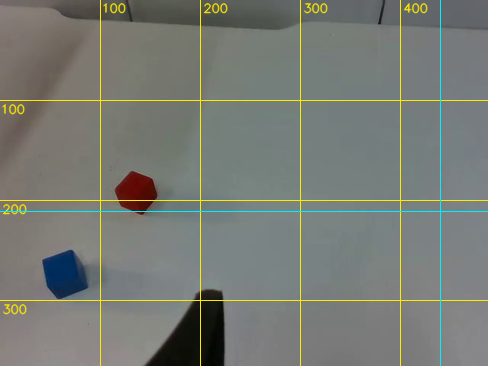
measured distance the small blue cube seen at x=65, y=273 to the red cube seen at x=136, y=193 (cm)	10.6
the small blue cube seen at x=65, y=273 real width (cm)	3.6
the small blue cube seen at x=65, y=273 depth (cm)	41.6
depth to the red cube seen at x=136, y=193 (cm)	47.7
